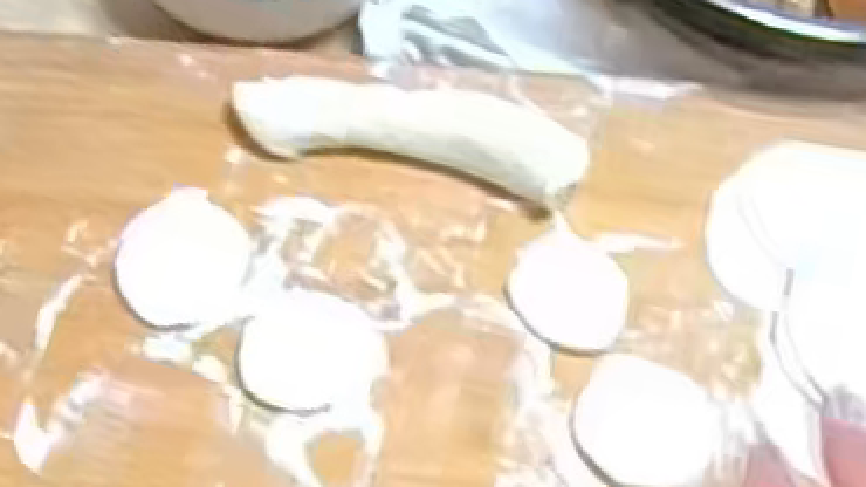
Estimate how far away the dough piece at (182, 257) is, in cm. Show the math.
Edge pixels: (183, 186), (183, 328)
Actual size ≈ 4.6 cm
Apparent size = 328 - 186 = 142 px
Focal length ≈ 1330 px
Depth = focal length * actual size / apparent size = 1330 * 4.6 / 142 = 43.1 cm
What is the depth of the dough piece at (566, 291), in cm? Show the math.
Edge pixels: (513, 265), (624, 325)
Actual size ≈ 4.1 cm
Apparent size = sqrt((624 - 513)^2 + (325 - 265)^2) = 126 px
Depth = focal length * actual size / apparent size = 1330 * 4.1 / 126 = 43.3 cm
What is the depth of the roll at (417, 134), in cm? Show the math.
Edge pixels: (229, 95), (587, 165)
Actual size ≈ 12.6 cm
Apparent size = sqrt((587 - 229)^2 + (165 - 95)^2) = 365 px
Depth = focal length * actual size / apparent size = 1330 * 12.6 / 365 = 45.9 cm
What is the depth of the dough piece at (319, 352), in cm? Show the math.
Edge pixels: (236, 351), (385, 352)
Actual size ≈ 4.7 cm
Apparent size = sqrt((385 - 236)^2 + (352 - 351)^2) = 149 px
Depth = focal length * actual size / apparent size = 1330 * 4.7 / 149 = 42.0 cm
